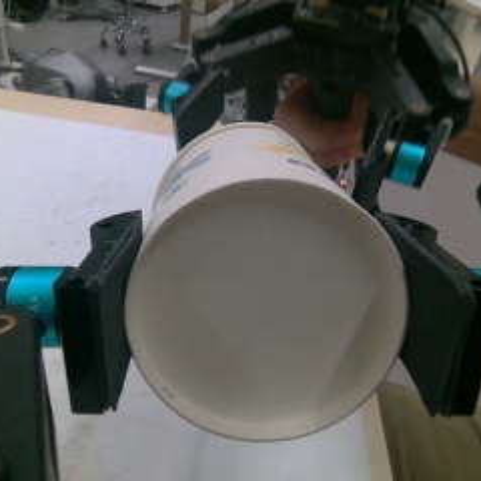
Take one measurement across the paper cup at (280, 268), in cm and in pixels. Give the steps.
Physical size ≈ 5.2 cm
Opposite edges: (159, 393), (348, 199)
Size in the image = √((348 - 159)² + (393 - 199)²) = 271 px
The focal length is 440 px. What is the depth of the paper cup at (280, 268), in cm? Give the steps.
Distance = focal length × physical size / size in the image = 440 × 5.2 / 271 = 8.4 cm
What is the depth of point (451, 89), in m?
0.177
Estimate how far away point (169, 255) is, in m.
0.081
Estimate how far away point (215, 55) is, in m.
0.195
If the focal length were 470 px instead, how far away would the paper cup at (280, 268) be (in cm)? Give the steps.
Distance = focal length × physical size / size in the image = 470 × 5.2 / 271 = 9.0 cm
